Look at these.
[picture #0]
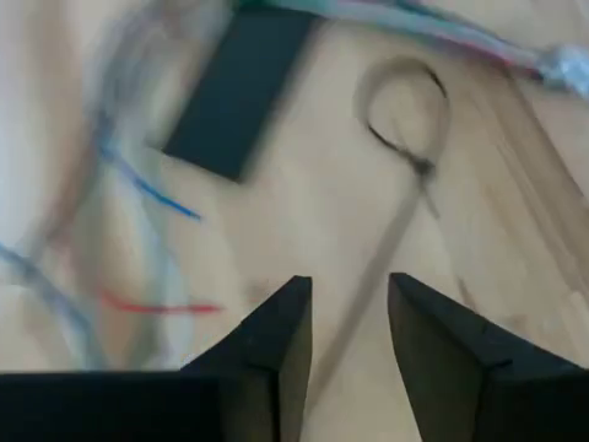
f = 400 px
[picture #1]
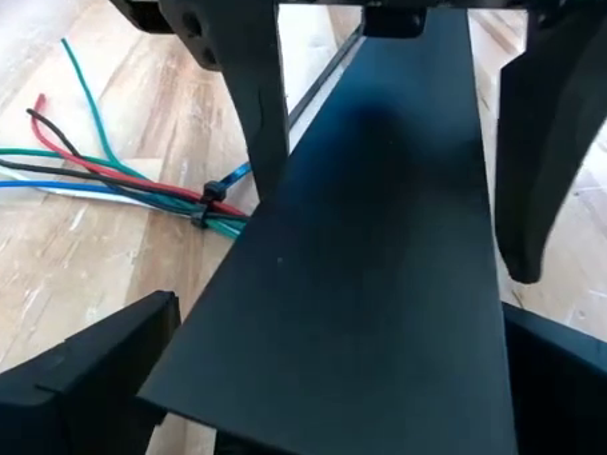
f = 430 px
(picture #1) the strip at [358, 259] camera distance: 8.9 cm
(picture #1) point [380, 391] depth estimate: 6.7 cm
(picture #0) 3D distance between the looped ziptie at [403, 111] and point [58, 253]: 18.8 cm
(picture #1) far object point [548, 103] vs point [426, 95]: point [426, 95]
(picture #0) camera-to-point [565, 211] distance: 15.4 cm
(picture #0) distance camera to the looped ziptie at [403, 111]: 18.1 cm
